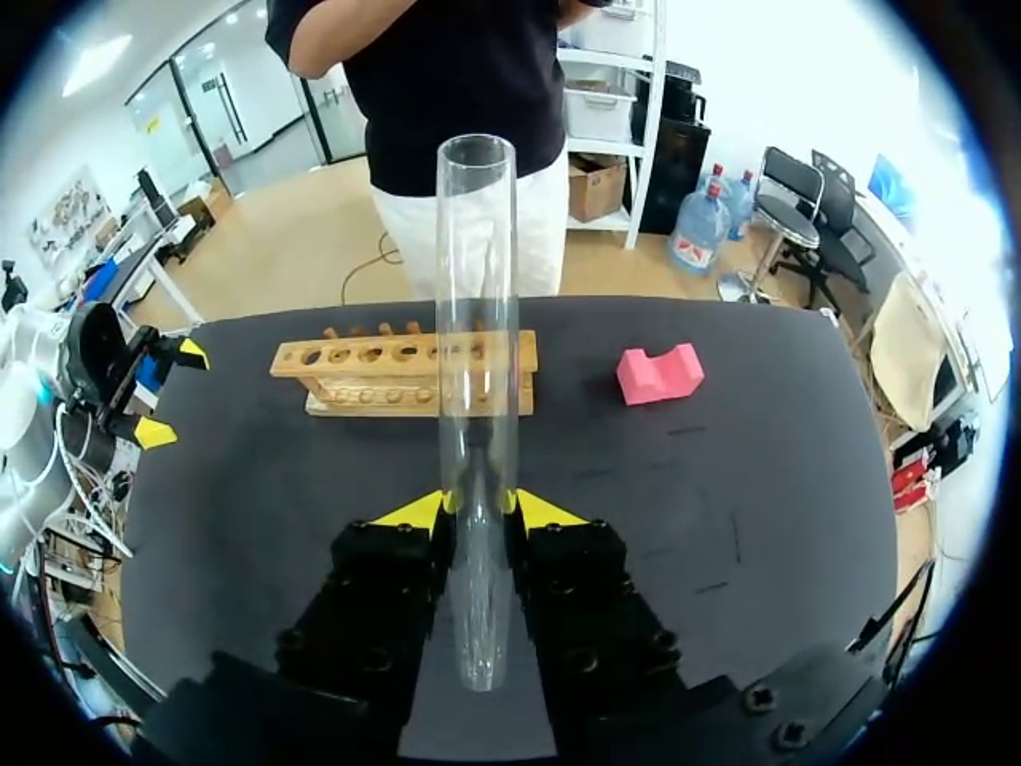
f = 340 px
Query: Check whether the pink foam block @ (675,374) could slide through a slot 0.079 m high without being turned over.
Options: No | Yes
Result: Yes
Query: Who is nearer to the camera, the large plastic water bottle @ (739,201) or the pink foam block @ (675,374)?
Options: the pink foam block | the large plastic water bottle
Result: the pink foam block
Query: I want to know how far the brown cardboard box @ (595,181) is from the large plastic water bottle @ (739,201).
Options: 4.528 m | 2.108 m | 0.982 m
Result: 0.982 m
